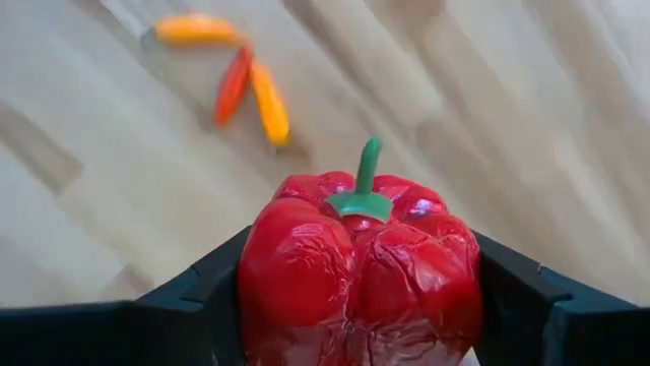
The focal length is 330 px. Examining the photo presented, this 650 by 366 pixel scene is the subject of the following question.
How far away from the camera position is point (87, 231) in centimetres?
24.7

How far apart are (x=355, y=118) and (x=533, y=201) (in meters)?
0.16

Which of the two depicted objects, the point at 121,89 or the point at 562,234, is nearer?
the point at 121,89

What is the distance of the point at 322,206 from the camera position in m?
0.08

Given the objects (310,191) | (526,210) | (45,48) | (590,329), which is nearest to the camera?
(590,329)

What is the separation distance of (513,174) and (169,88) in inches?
10.58

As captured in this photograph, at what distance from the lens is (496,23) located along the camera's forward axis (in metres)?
0.24

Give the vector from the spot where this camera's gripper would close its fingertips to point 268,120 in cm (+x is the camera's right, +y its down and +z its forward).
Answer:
(-5.5, -6.3, 12.4)

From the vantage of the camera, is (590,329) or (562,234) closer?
(590,329)

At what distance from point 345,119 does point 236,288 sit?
0.19 m

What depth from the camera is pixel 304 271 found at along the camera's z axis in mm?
68

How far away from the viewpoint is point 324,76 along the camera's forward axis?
0.24 metres

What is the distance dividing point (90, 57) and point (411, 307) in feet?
0.86

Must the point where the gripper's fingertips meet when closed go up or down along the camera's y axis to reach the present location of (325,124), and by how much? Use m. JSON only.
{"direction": "up", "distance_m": 0.062}

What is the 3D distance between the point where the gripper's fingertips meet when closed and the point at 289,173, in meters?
0.15

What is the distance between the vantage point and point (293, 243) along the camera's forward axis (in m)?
0.07

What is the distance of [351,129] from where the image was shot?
24.7 cm

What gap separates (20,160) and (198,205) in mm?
126

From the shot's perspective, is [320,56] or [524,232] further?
[524,232]

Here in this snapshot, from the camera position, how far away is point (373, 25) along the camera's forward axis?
0.23 meters

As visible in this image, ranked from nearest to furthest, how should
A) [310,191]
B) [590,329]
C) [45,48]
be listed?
[590,329]
[310,191]
[45,48]

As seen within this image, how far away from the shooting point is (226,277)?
6.9 centimetres

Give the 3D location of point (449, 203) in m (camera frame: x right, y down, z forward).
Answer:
(0.094, 0.016, 0.264)

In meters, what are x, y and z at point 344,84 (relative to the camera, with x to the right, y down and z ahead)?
(0.010, -0.072, 0.239)

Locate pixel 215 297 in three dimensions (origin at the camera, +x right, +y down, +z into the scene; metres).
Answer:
(-0.022, 0.021, 0.062)

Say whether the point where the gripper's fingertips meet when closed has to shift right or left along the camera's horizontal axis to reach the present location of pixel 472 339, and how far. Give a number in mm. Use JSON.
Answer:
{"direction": "right", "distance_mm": 23}

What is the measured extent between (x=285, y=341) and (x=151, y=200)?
0.711 feet
